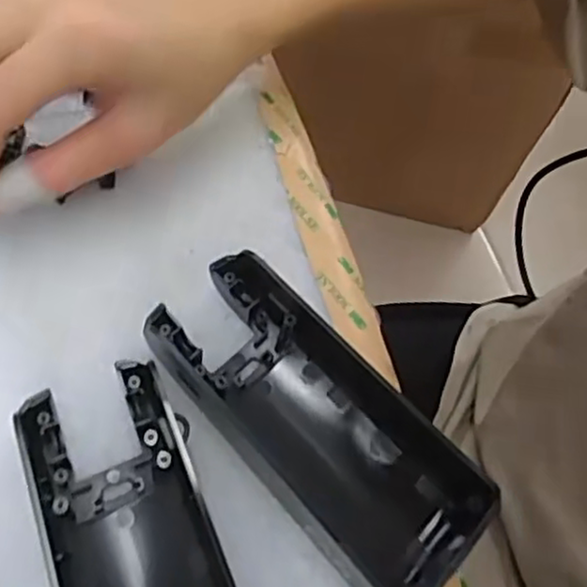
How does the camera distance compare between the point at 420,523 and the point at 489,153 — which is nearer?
the point at 420,523

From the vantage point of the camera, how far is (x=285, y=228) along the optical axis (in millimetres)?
261

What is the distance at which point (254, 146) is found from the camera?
27.3 cm

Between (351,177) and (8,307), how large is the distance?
794mm

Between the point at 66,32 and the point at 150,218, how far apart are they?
0.09 m

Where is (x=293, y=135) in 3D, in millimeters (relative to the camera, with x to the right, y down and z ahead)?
(0, -69, 283)

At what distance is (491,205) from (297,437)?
90.7 centimetres

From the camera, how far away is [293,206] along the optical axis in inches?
10.51

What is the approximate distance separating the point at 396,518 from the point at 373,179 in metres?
0.81

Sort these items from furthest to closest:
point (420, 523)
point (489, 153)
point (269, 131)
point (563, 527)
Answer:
point (489, 153)
point (563, 527)
point (269, 131)
point (420, 523)

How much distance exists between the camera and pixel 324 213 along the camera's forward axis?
0.888ft

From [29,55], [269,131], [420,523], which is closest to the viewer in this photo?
[29,55]

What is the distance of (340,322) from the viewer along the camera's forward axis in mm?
249

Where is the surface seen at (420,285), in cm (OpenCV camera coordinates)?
(20.8, -2.3, 115.2)

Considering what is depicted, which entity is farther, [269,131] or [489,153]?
[489,153]

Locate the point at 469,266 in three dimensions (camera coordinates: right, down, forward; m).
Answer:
(0.289, -0.055, 1.153)

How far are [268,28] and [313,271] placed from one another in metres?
0.09

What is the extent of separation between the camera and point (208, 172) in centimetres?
26.2

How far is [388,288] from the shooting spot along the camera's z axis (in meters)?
1.15

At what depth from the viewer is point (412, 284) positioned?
1.15 metres

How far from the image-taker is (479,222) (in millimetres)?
1104

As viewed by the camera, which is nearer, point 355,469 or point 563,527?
point 355,469
